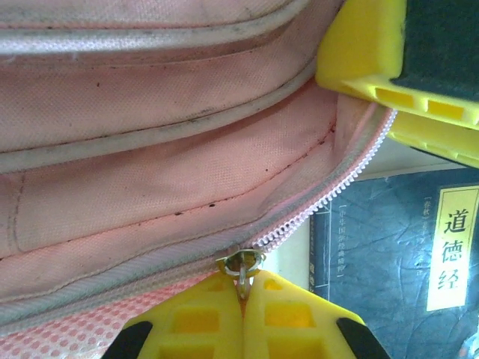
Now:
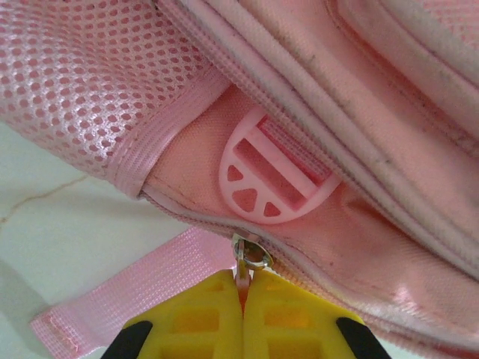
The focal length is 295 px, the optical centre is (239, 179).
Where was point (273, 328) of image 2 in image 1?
on the gripper
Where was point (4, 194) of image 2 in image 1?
out of view
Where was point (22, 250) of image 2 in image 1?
out of view
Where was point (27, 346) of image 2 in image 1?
out of view
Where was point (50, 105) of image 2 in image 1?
out of view
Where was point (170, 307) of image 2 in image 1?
on the gripper
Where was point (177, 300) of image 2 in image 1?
on the gripper
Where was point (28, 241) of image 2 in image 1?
out of view
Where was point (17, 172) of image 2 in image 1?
out of view
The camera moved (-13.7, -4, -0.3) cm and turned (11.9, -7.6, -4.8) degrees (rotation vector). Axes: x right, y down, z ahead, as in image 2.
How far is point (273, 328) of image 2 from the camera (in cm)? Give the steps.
In image 1: it moves with the camera, so can't triangulate
Depth ≈ 6.0 cm
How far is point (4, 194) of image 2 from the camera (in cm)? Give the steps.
In image 1: out of view, so can't triangulate
Depth ≈ 12.2 cm
